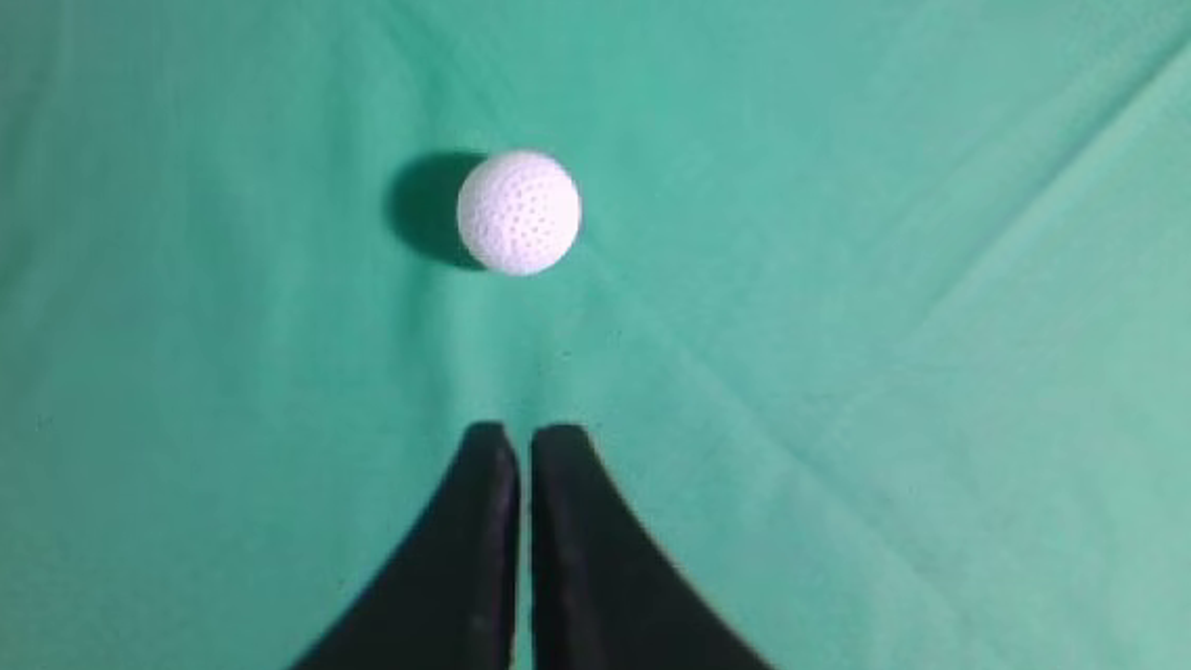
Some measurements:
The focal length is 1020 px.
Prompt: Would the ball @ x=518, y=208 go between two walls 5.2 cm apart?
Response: Yep.

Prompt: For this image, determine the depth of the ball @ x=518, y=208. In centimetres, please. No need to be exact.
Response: 31 cm.

